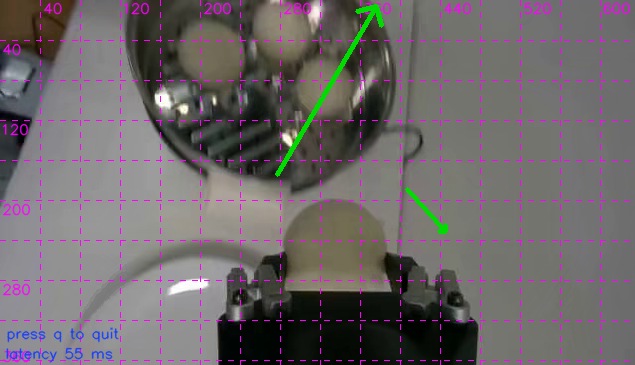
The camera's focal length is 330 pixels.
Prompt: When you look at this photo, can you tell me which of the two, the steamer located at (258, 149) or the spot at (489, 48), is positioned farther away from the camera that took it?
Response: The spot at (489, 48), by depth.

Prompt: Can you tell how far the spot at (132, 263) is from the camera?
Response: It's roughly 45.7 centimetres from the lens.

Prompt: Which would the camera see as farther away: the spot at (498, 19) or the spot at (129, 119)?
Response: The more distant is the spot at (498, 19).

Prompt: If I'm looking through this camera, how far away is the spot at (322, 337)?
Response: I'd estimate 12.9 centimetres.

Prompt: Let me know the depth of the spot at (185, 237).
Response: About 48.5 centimetres from the camera.

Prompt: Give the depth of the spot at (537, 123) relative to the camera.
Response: 74.5 centimetres.

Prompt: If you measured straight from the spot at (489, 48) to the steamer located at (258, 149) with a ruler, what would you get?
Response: Just about 64.1 centimetres.

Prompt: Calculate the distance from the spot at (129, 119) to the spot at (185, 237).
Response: Close to 20.0 centimetres.

